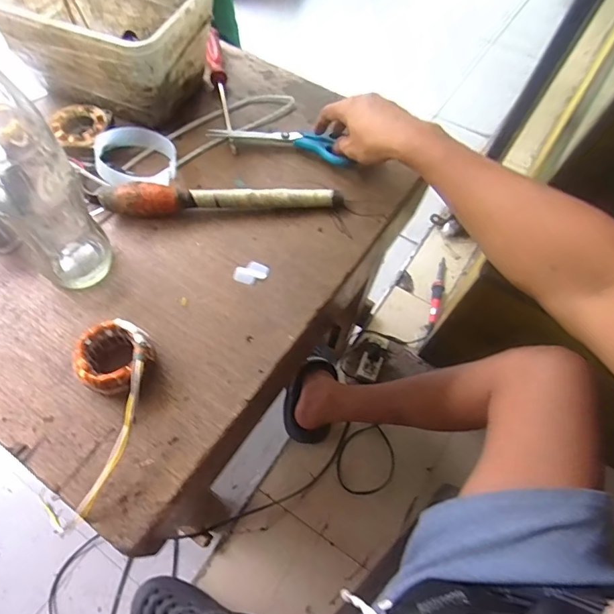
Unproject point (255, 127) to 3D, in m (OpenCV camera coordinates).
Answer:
(-0.078, -0.259, 0.617)

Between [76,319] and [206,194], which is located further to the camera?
[206,194]

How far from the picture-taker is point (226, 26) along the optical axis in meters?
1.250

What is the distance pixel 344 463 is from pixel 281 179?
1.917 ft

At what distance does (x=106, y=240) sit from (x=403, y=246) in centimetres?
104.7

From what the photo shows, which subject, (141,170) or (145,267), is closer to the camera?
(145,267)

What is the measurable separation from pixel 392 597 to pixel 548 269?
1.227 ft

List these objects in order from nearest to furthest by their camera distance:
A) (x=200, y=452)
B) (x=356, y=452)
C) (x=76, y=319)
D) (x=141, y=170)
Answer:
(x=200, y=452), (x=76, y=319), (x=141, y=170), (x=356, y=452)

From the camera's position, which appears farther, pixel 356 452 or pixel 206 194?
pixel 356 452

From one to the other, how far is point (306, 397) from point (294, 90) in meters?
0.543

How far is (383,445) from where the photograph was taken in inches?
34.18

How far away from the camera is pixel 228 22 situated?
1251 millimetres

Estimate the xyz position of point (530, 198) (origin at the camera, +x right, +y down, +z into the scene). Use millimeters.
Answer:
(187, -91, 380)

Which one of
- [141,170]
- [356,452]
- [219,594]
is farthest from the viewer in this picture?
[356,452]

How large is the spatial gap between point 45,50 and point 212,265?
36.9cm

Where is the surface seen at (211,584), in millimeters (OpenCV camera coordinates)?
(-178, 514, 721)

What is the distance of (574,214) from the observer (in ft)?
1.183

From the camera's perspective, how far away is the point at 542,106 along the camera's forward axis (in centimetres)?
185.6

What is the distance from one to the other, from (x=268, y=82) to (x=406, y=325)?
63.9cm

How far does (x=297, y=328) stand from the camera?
457 mm

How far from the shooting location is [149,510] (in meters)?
0.352

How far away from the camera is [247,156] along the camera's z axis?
58.2 cm

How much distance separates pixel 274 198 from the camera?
52.4cm
